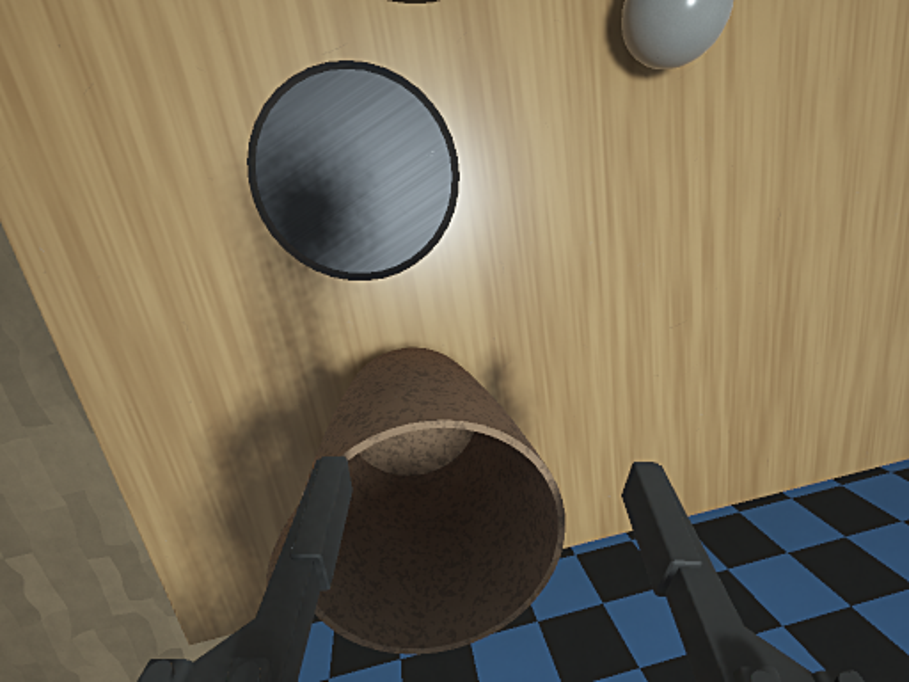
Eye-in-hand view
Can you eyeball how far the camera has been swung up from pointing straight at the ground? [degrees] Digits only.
18
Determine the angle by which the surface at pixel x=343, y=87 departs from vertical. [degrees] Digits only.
90
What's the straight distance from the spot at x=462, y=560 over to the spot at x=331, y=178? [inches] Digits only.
6.6
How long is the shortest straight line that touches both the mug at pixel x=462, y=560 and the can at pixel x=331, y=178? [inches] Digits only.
1.5
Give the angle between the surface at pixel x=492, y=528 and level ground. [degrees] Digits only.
86
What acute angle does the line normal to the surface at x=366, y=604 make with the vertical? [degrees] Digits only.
88
